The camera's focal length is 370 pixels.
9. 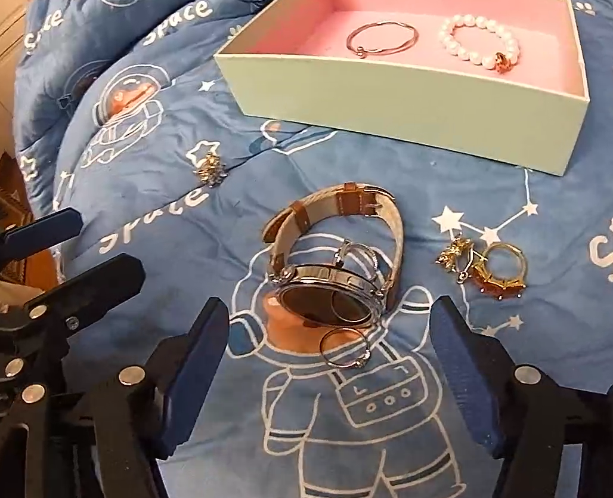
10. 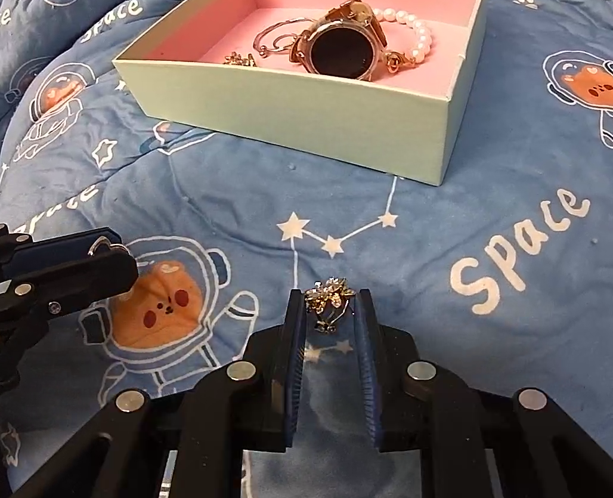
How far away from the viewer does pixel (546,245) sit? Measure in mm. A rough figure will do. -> 124 mm
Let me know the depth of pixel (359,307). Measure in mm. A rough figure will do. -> 114 mm
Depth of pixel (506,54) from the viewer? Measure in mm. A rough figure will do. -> 182 mm
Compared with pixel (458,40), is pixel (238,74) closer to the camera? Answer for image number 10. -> Yes
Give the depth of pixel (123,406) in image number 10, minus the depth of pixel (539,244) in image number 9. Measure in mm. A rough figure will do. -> -65 mm
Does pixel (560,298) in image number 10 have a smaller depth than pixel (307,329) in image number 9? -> Yes
